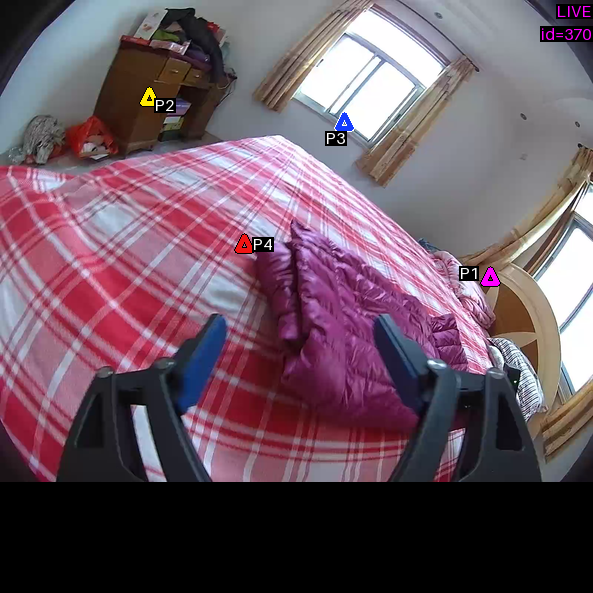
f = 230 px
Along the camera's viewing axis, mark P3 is 193 centimetres out.
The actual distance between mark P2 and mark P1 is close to 279 centimetres.
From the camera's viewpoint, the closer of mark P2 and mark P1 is mark P2.
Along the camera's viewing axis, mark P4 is 34 centimetres out.
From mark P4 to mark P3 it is 210 centimetres.
